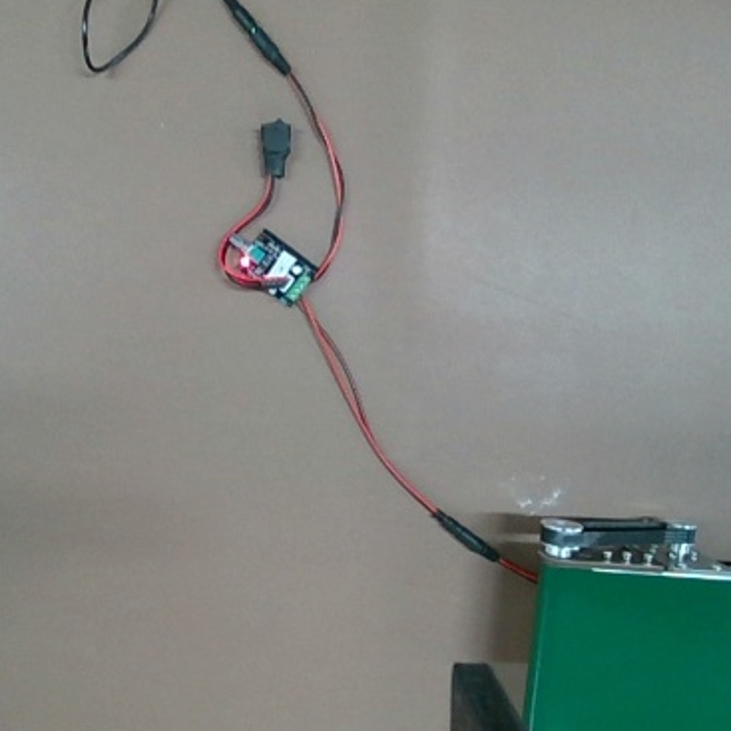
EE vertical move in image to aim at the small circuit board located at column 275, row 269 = Up
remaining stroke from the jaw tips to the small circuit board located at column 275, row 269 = 398mm
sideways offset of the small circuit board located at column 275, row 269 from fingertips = Right by 9mm
